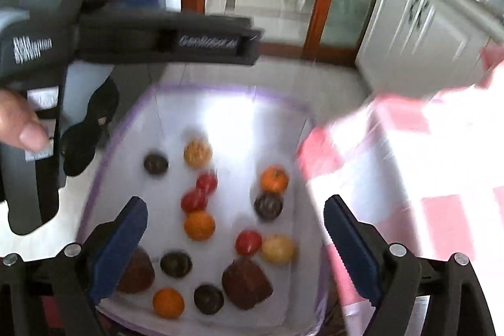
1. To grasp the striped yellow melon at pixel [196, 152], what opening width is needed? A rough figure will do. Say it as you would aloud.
Five centimetres
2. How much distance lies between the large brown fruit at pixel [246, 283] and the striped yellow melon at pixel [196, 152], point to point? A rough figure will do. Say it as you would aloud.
Twenty-one centimetres
